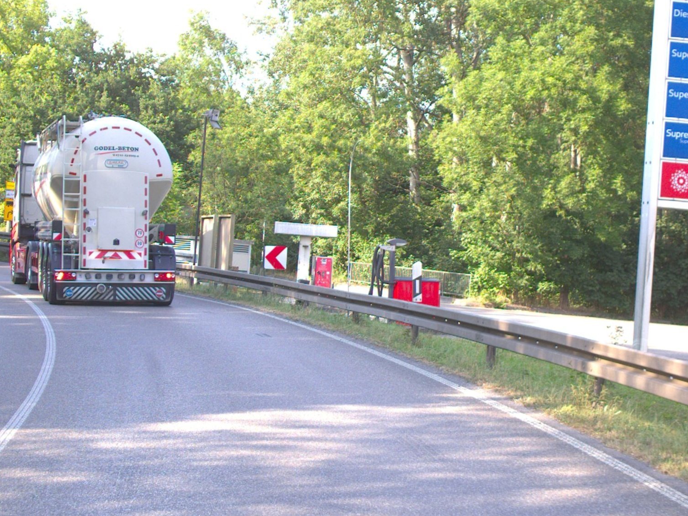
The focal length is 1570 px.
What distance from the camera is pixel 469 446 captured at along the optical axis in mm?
11520

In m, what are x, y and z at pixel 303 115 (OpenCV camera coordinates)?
(-1.85, -6.39, 70.84)

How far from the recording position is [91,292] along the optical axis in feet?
100

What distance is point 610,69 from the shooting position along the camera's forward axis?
62540 mm

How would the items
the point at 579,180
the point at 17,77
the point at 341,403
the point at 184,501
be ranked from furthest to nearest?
the point at 17,77
the point at 579,180
the point at 341,403
the point at 184,501

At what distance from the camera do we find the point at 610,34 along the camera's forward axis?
59.1 m

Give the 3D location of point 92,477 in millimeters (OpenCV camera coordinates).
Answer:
(-1590, 1380, 9873)

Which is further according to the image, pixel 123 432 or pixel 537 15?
pixel 537 15

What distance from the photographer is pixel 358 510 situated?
28.7ft

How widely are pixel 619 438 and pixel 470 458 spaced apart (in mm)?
1670

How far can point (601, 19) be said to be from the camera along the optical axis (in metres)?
59.6

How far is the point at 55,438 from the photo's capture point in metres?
11.7

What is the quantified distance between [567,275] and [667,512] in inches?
2116

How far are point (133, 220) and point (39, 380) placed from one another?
1473 centimetres

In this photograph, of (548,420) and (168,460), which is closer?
(168,460)

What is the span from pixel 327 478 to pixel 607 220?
58.0 m

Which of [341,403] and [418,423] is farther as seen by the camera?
[341,403]

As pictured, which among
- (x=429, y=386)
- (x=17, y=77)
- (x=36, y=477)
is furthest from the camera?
(x=17, y=77)

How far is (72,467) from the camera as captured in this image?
1028 centimetres

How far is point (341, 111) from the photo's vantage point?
71761 mm

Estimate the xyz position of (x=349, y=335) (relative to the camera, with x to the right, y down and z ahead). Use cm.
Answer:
(9, 117, 2392)

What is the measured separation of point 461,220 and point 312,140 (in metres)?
7.98

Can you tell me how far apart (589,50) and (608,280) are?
9481 mm
